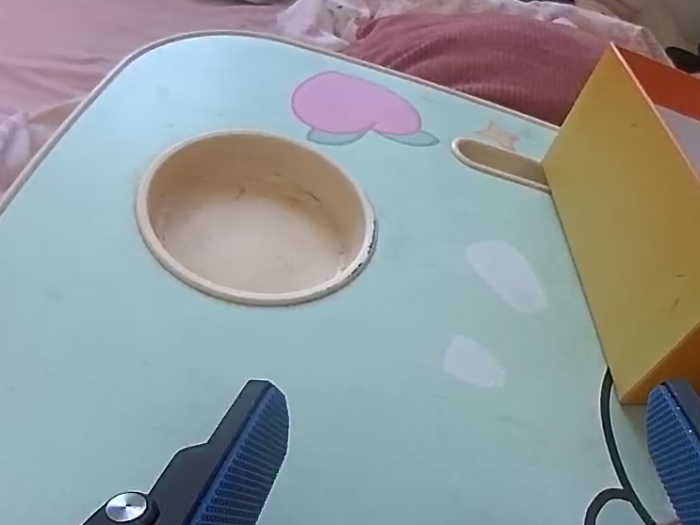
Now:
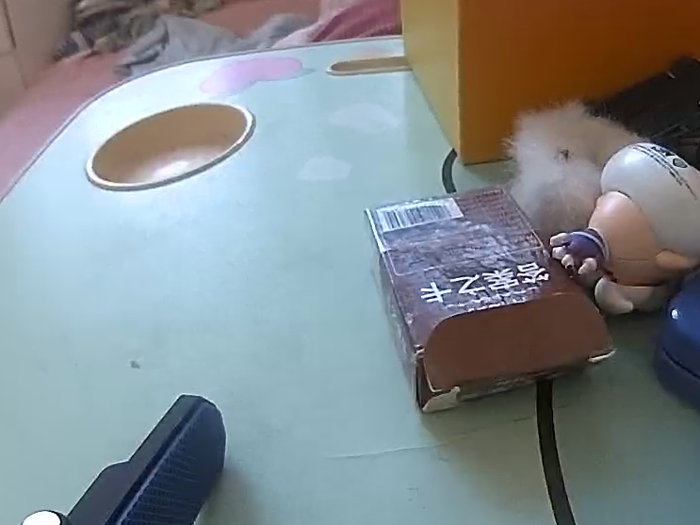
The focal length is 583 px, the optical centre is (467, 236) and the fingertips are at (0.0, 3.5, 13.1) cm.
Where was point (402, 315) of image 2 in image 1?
out of view
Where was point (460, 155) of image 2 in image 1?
[615, 385]
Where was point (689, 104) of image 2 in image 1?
out of view
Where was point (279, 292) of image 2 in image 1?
out of view
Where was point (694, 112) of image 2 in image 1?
out of view
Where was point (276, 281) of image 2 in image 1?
out of view
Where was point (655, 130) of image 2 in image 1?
out of view
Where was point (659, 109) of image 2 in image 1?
out of view
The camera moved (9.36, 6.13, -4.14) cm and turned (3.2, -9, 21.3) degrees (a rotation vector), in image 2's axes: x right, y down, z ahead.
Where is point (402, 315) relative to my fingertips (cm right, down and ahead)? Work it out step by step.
In image 1: out of view, so can't triangulate
Depth by eye ≈ 11.7 cm
Right of the camera = (x - centre x) · depth / focal length = (402 - 467) · 11.7 / 583 = -1.3 cm
Down from the camera = (y - centre y) · depth / focal length = (315 - 236) · 11.7 / 583 = 1.6 cm
From the fingertips = (right, down, depth) - fingertips = (-1.3, 1.6, 11.7) - (0.0, 3.5, 13.1) = (-1.3, -1.9, -1.4) cm
Between the fingers? no
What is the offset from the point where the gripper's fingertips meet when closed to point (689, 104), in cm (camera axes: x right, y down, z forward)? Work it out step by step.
In image 1: out of view, so can't triangulate
Depth by eye ≈ 18.2 cm
Right of the camera ≈ 7.4 cm
Down from the camera ≈ -4.4 cm
From the fingertips = (right, down, depth) - fingertips = (7.4, -4.4, 18.2) - (0.0, 3.5, 13.1) = (7.4, -7.9, 5.1) cm
Between the fingers? no
